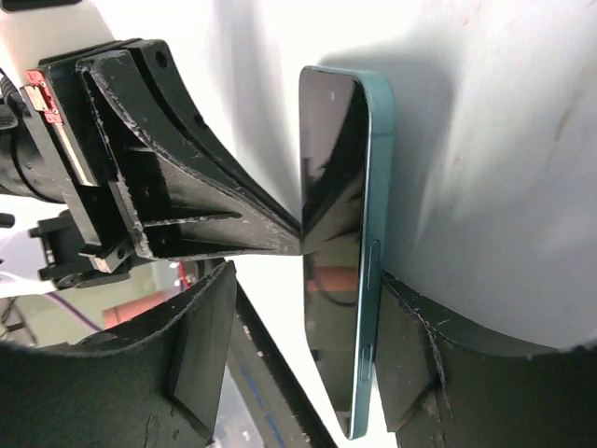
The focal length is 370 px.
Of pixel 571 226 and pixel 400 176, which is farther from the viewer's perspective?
pixel 400 176

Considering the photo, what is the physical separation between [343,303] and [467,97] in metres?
0.083

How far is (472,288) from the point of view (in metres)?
0.110

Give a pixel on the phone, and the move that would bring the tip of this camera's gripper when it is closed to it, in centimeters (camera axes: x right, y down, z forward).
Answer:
[340,233], offset (1.5, -1.4, -1.6)

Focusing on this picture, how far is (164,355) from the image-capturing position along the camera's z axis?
0.236ft

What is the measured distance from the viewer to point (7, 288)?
0.363 metres

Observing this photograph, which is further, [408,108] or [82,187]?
[82,187]

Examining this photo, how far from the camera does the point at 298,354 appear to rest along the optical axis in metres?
0.244

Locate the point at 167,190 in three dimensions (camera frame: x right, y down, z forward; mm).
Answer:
(-66, -17, 179)

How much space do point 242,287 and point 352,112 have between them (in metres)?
0.227

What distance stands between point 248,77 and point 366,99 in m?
0.122

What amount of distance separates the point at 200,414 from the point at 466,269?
0.086 meters

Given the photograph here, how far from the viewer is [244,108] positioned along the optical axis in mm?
218

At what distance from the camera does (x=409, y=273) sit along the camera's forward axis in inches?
5.20

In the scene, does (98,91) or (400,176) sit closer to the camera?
(400,176)

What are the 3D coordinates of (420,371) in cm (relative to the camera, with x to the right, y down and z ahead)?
(2.5, 3.1, 7.8)

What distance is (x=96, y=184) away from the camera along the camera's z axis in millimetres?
157

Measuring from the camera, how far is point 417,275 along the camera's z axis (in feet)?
0.422
